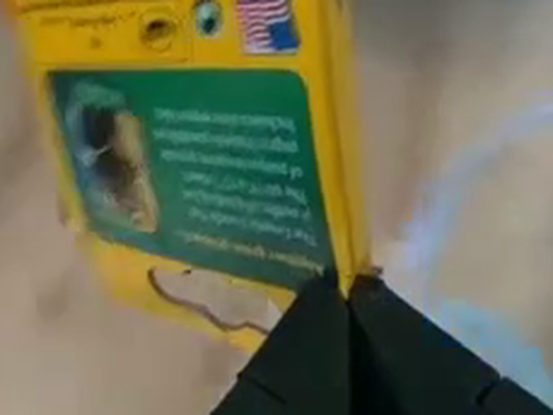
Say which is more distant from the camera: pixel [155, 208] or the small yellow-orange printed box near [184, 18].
Pixel [155, 208] is deeper.
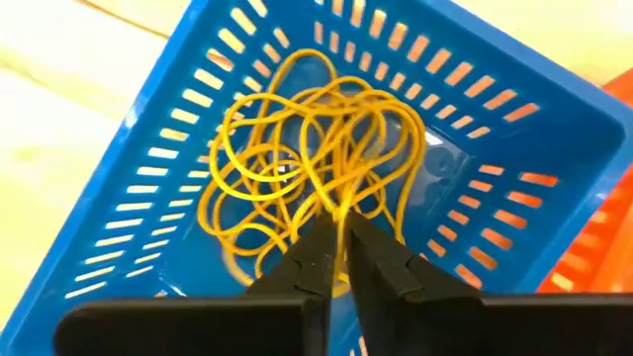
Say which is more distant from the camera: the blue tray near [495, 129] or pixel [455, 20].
The blue tray near [495, 129] is deeper.
